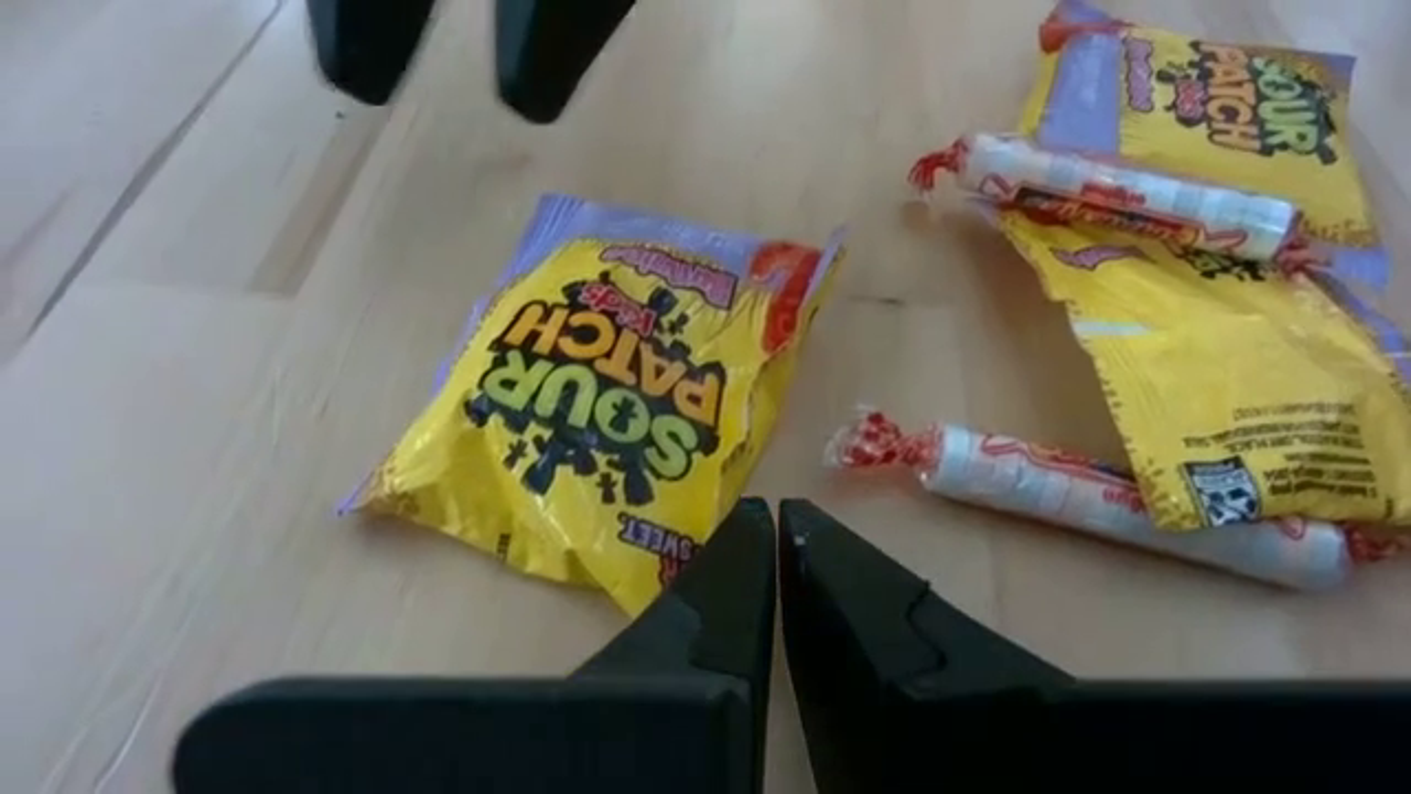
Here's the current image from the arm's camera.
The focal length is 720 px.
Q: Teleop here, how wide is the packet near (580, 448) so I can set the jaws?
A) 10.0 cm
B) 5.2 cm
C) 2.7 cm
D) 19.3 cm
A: B
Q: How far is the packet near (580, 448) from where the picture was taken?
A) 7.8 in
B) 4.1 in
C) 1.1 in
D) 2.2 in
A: B
